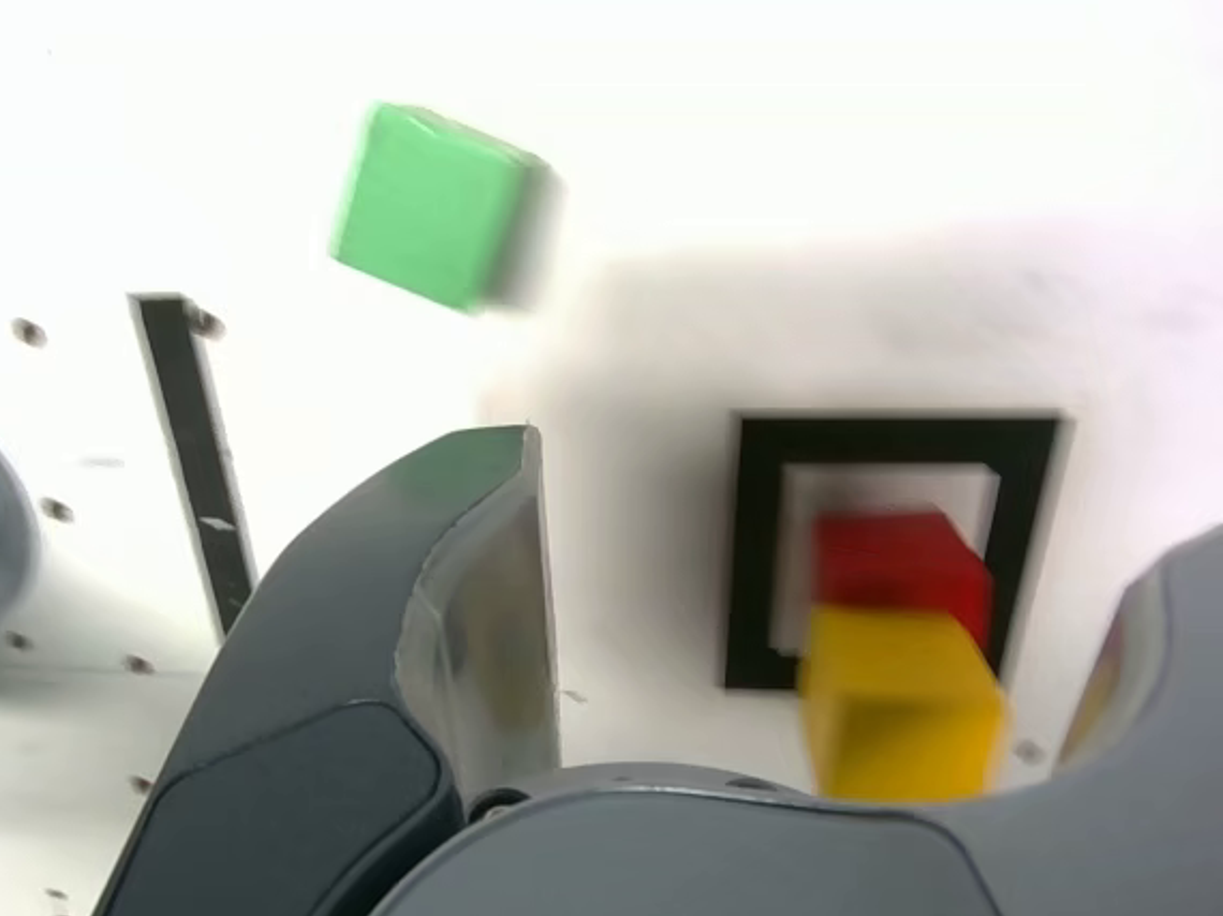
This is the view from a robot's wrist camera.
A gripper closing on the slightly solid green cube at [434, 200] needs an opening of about 4.0 cm.
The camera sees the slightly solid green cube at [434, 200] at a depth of 20.5 cm.
